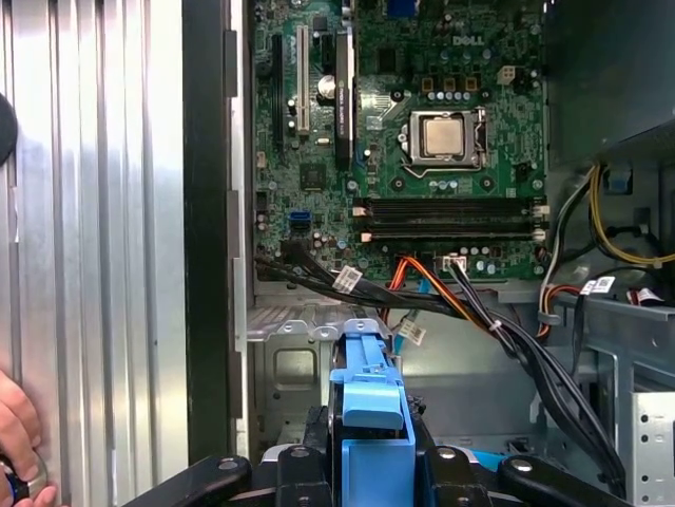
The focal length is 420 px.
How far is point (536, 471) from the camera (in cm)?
10.2
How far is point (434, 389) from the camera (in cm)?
36.9
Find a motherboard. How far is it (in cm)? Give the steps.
Position in the image: (399, 108)
Opposite edges: (254, 140), (543, 140)
Apparent span = 543 - 254 = 289 px
Real span ≈ 24.5 cm
Depth = focal length · real span / apparent span = 420 · 24.5 / 289 = 35.6 cm
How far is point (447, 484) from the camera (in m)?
0.092
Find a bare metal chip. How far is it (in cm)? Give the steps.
Position in the image: (444, 132)
Opposite edges: (423, 136), (463, 136)
Apparent span = 463 - 423 = 40 px
Real span ≈ 3.4 cm
Depth = focal length · real span / apparent span = 420 · 3.4 / 40 = 35.7 cm
